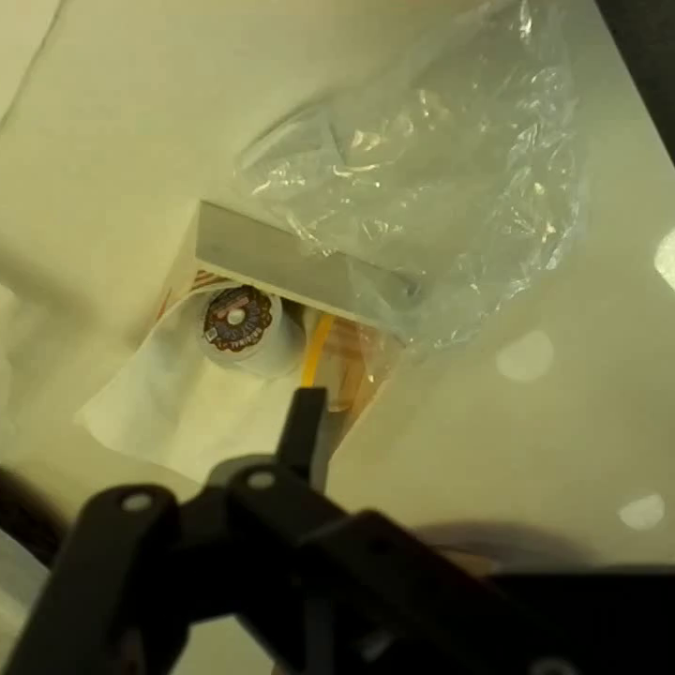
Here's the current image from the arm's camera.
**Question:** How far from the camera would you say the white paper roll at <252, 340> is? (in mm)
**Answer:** 353

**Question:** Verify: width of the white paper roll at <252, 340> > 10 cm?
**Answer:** no

